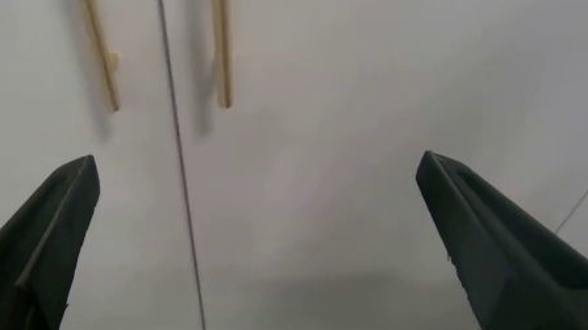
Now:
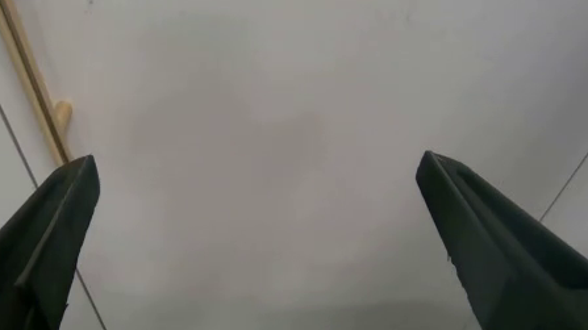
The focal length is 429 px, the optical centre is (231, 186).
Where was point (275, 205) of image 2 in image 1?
[384, 150]
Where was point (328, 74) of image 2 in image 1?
[455, 28]
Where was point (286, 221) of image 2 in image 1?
[389, 166]
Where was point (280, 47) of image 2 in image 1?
[424, 4]
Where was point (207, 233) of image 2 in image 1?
[320, 177]
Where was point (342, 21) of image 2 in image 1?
out of view
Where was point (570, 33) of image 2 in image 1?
out of view
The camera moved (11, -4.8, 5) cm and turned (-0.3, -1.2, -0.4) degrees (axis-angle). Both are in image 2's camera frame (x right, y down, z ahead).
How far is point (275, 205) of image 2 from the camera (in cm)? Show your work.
In image 1: (384, 150)
Lens distortion: small
With the camera's turn undone = (384, 150) rotated by (0.3, 1.2, 0.4) degrees = (395, 149)
Parallax in x = 395 - 275 = 120 px
Pixels from centre = 395 - 231 = 164 px
Depth = (focal length * move right - pixels from centre * move ahead) / parallax = (429 * 11 - 164 * 5) / 120 = (4719 - 820) / 120 = 3899 / 120 = 32.5 cm
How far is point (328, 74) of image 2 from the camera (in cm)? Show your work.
In image 1: (455, 28)
Lens distortion: small
With the camera's turn undone = (455, 28) rotated by (0.3, 1.2, 0.4) degrees = (468, 25)
Parallax in x = 468 - 328 = 140 px
Pixels from centre = 468 - 231 = 237 px
Depth = (focal length * move right - pixels from centre * move ahead) / parallax = (429 * 11 - 237 * 5) / 140 = (4719 - 1185) / 140 = 3534 / 140 = 25.2 cm
